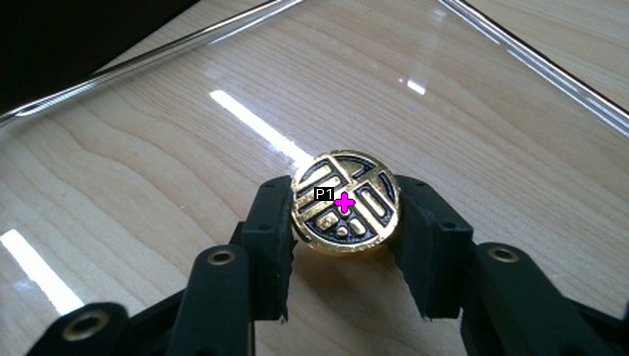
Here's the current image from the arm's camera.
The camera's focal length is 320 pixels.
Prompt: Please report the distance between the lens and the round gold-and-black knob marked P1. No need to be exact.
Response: 3 inches

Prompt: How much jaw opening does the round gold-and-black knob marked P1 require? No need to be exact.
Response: 1 inch

